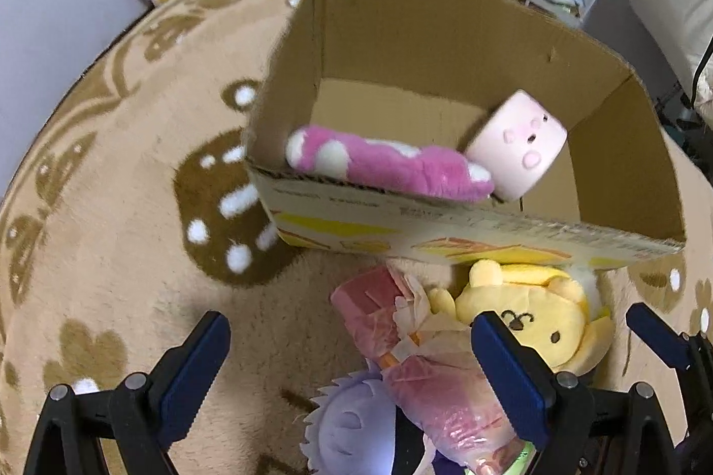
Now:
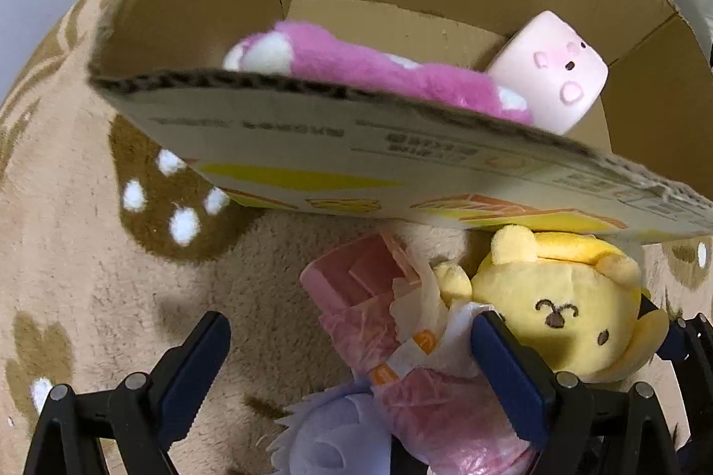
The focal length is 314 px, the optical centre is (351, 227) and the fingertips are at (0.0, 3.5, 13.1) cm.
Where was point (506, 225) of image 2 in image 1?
[479, 260]
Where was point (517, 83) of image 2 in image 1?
[489, 155]
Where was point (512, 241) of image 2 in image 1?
[484, 271]
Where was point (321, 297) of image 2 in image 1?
[345, 309]
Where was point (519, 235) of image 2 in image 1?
[489, 267]
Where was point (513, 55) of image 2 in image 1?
[489, 133]
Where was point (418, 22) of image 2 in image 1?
[419, 104]
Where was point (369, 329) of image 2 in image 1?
[379, 329]
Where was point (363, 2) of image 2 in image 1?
[376, 85]
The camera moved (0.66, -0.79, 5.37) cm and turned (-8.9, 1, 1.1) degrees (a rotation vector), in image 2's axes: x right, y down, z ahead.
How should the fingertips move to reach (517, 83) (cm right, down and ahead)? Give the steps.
In image 1: (489, 155)
Lens distortion: too large to triangulate
Depth ≈ 12.1 cm
Right of the camera ≈ 7.8 cm
Down from the camera ≈ -6.7 cm
From the fingertips = (right, down, depth) − fingertips = (7.8, -6.7, 12.1) − (0.0, 3.5, 13.1) = (7.8, -10.2, -1.0) cm
Between the fingers? no
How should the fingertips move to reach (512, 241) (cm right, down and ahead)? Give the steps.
In image 1: (484, 271)
Lens distortion: too large to triangulate
Depth ≈ 11.4 cm
Right of the camera ≈ 6.5 cm
Down from the camera ≈ 0.6 cm
From the fingertips = (right, down, depth) − fingertips = (6.5, 0.6, 11.4) − (0.0, 3.5, 13.1) = (6.5, -2.9, -1.7) cm
Between the fingers? no
